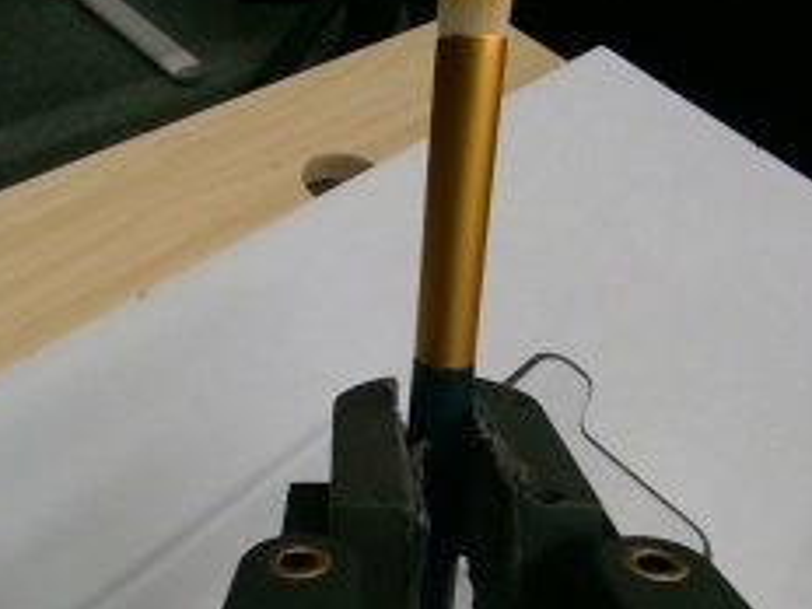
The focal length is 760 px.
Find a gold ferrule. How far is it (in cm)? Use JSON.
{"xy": [470, 54], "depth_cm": 8.5}
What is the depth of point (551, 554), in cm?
7.6
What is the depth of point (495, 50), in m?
0.09
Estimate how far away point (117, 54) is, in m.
1.53
